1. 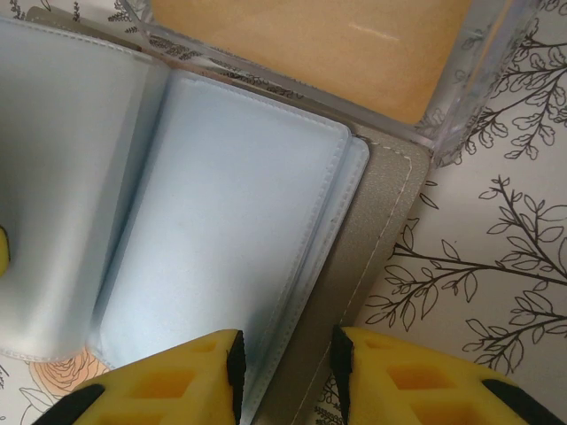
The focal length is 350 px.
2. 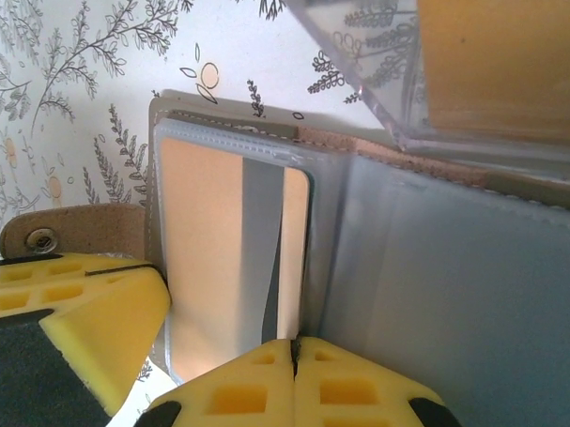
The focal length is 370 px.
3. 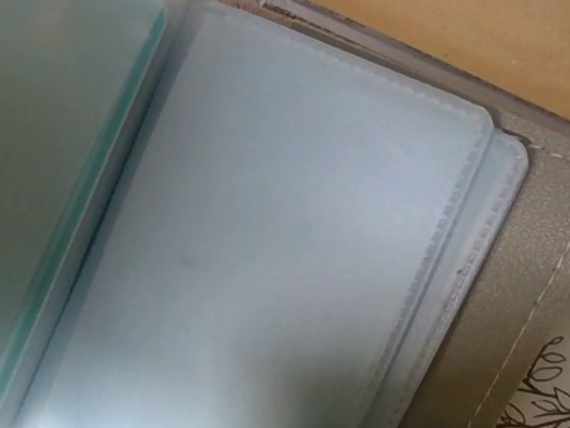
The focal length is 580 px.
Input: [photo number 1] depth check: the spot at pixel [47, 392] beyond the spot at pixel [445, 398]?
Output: Yes
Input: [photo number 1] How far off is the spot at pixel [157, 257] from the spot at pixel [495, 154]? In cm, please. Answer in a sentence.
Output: The straight-line distance between the spot at pixel [495, 154] and the spot at pixel [157, 257] is 9.5 cm.
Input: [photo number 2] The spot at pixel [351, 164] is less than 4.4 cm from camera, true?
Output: No
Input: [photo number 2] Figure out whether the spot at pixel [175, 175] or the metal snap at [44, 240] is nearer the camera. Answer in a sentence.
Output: Of the metal snap at [44, 240] and the spot at pixel [175, 175], the one in front from the camera's view is the spot at pixel [175, 175].
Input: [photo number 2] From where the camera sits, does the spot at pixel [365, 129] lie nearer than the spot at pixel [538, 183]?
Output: No
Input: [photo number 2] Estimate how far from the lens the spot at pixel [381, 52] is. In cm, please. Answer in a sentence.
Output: Seen from the camera, the spot at pixel [381, 52] lies at a depth of 7.5 cm.
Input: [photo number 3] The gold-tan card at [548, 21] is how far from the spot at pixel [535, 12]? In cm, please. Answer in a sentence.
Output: Measured in 3D, the distance from the spot at pixel [535, 12] to the gold-tan card at [548, 21] is 0.2 cm.
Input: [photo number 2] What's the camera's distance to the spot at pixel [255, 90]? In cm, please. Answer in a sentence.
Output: The distance between the lens and the spot at pixel [255, 90] is 9.7 cm.
